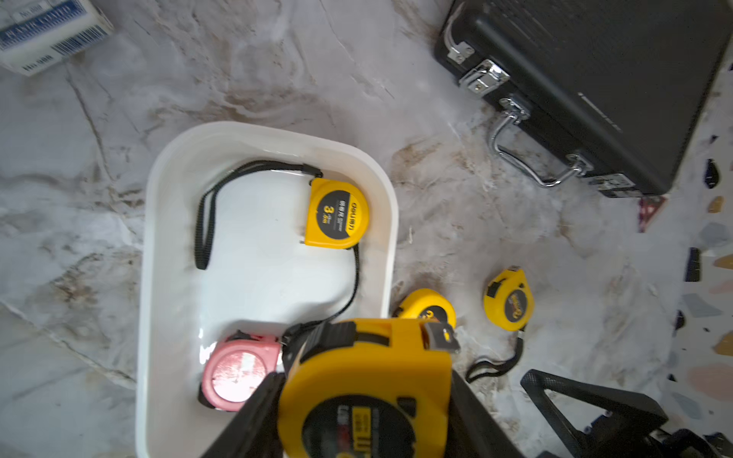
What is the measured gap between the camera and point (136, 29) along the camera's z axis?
0.635ft

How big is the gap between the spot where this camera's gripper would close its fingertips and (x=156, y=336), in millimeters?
152

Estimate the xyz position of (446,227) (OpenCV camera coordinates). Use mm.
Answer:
(92, -11, 282)

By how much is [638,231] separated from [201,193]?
1.791ft

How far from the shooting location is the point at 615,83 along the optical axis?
0.786 ft

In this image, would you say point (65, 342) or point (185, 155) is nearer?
point (185, 155)

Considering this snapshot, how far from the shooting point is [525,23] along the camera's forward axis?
20.8 cm

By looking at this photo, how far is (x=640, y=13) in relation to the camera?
0.780 ft

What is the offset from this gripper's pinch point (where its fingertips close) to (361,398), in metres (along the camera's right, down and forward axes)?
(0.000, -0.010, -0.026)

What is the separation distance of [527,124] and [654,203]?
0.867 feet

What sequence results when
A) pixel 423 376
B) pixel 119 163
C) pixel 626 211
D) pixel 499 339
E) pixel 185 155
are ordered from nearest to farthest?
pixel 423 376 → pixel 185 155 → pixel 119 163 → pixel 499 339 → pixel 626 211

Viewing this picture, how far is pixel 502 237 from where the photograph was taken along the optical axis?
0.30 meters

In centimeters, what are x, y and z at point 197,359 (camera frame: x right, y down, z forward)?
(-14.6, 10.0, 22.8)

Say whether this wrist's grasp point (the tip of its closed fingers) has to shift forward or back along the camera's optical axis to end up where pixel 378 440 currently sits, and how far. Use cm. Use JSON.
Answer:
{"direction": "back", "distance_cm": 2.2}

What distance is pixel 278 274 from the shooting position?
23.9cm

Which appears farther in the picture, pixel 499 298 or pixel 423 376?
pixel 499 298

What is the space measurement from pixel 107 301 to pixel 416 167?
29.2 cm

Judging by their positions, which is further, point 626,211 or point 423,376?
point 626,211

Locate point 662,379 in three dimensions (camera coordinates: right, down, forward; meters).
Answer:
(0.493, 0.217, 0.422)

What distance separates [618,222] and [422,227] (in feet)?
0.98

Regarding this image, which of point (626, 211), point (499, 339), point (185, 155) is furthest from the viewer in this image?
point (626, 211)

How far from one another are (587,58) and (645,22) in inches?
3.02

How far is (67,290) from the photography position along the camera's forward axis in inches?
7.86

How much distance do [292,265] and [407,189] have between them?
0.14 metres

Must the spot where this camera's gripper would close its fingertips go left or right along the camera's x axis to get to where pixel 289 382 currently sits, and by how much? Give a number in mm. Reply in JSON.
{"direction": "left", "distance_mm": 21}

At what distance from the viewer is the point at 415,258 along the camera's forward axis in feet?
0.91

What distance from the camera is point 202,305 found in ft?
0.74
